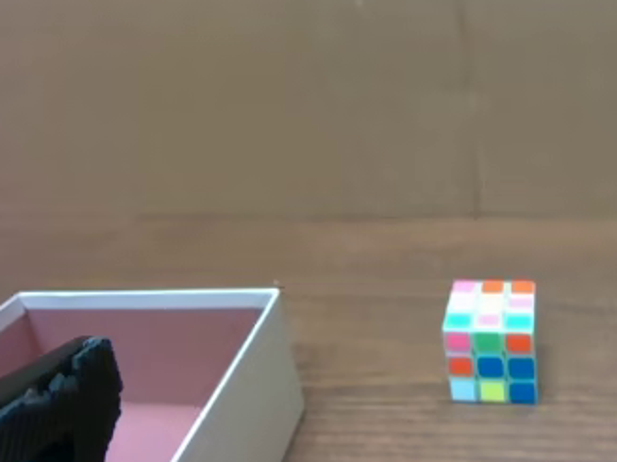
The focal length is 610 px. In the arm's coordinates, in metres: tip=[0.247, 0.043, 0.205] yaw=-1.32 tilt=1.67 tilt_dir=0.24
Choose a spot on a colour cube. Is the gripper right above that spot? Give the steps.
Colour cube: pixel (491, 304)
Spot straight below the gripper: below the image
Error right in the image: about 0.040 m
Error up in the image: about 0.263 m
Image right, in the arm's axes = (cos(yaw), sin(yaw)) = (cos(-1.32), sin(-1.32)) = (0.248, -0.969)
Image up, in the arm's axes = (-sin(yaw), cos(yaw)) = (0.969, 0.248)
Move = error right * image right + error up * image up = 0.040 * (0.248, -0.969) + 0.263 * (0.969, 0.248) = (0.265, 0.026) m
New position = tip + move = (0.247, 0.043) + (0.265, 0.026) = (0.512, 0.069) m
Length of the move = sqrt(0.265^2 + 0.026^2) = 0.266 m
Lined up (within 0.02 m)? 0.266 >= 0.02, so no
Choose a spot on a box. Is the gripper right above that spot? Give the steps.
Box: pixel (227, 329)
Spot straight below the gripper: below the image
Error right in the image: about -0.129 m
Error up in the image: about 0.250 m
Image right, in the arm's axes = (cos(yaw), sin(yaw)) = (cos(-1.32), sin(-1.32)) = (0.248, -0.969)
Image up, in the arm's axes = (-sin(yaw), cos(yaw)) = (0.969, 0.248)
Move = error right * image right + error up * image up = -0.129 * (0.248, -0.969) + 0.250 * (0.969, 0.248) = (0.210, 0.187) m
New position = tip + move = (0.247, 0.043) + (0.210, 0.187) = (0.457, 0.230) m
Length of the move = sqrt(0.210^2 + 0.187^2) = 0.281 m
Lined up (within 0.02 m)? 0.281 >= 0.02, so no
